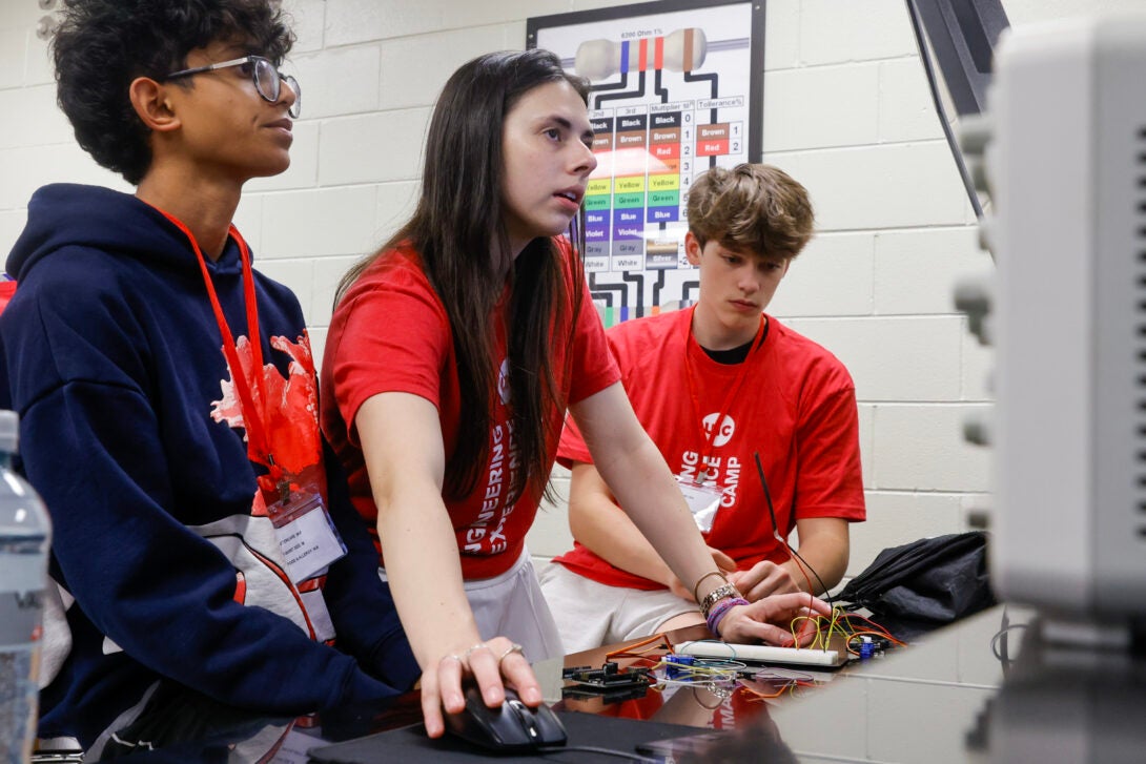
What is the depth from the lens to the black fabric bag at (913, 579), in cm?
173.8
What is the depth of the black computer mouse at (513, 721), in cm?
72.5
